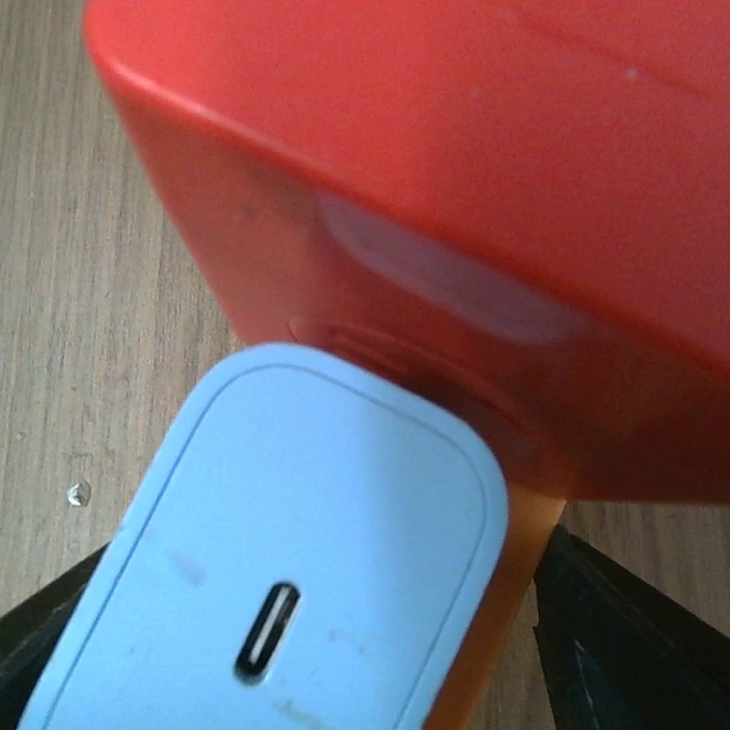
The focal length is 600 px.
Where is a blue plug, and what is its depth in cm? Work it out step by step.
Pixel: (294, 578)
Endpoints: (124, 516), (446, 677)
Apparent size = √((446 - 124)² + (677 - 516)²) = 360 px
Physical size ≈ 3.4 cm
Distance from the camera = focal length × physical size / apparent size = 600 × 3.4 / 360 = 5.7 cm
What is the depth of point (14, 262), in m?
0.128
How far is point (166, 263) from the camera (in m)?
0.128
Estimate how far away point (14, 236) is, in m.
0.129
